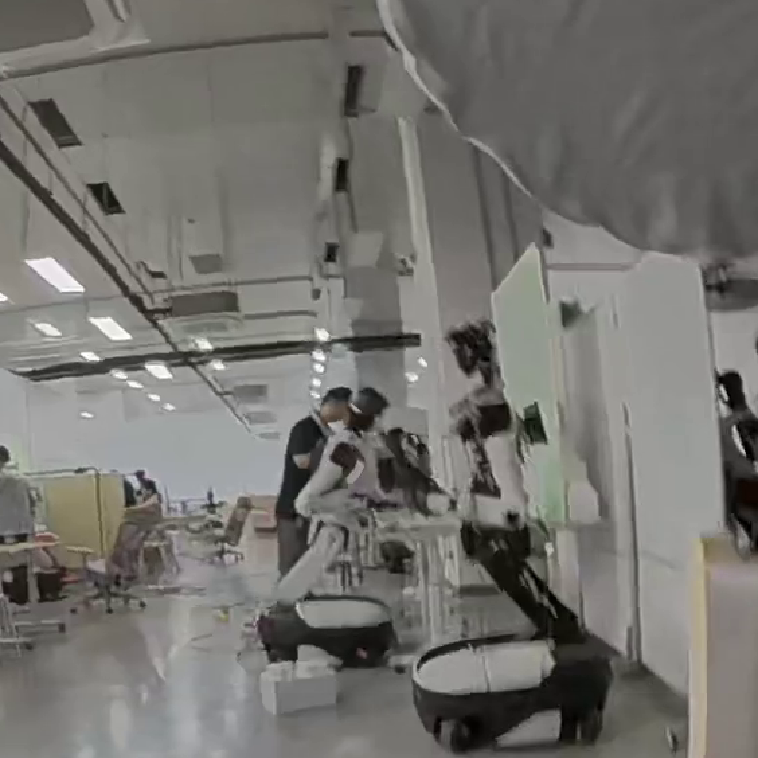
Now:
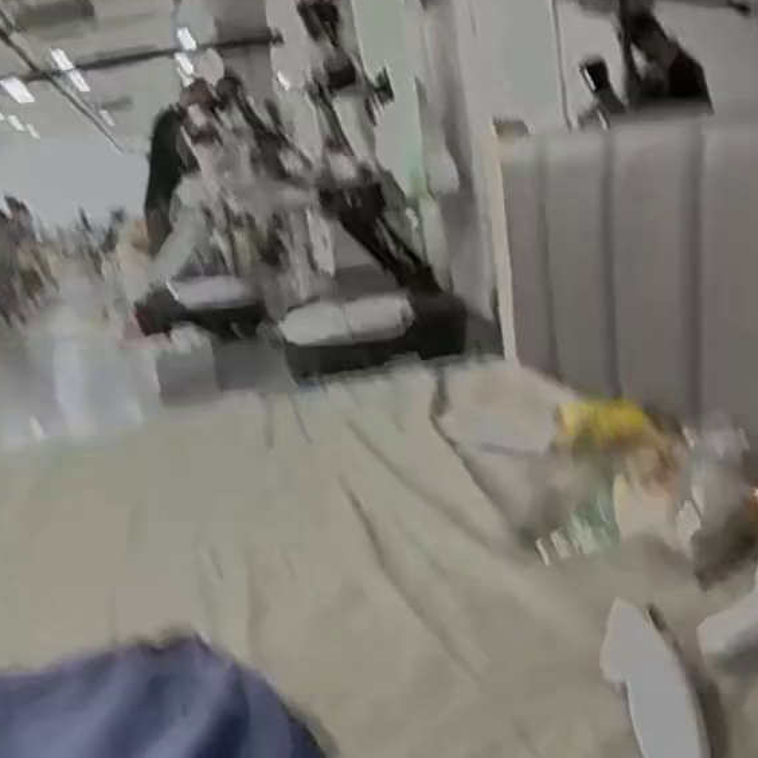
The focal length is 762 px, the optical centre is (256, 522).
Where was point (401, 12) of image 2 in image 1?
[545, 332]
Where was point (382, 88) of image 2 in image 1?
[532, 422]
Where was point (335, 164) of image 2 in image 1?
[482, 507]
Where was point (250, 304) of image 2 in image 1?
[378, 626]
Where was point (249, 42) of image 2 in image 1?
[382, 340]
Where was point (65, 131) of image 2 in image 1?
[199, 409]
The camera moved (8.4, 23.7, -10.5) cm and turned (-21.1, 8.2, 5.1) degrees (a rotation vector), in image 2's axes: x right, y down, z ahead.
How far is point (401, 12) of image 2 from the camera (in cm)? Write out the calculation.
In image 1: (545, 332)
Lens distortion: too large to triangulate
Depth by eye ≈ 325.7 cm
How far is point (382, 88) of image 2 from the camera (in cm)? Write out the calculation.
In image 1: (532, 422)
Lens distortion: too large to triangulate
Depth by eye ≈ 248.5 cm
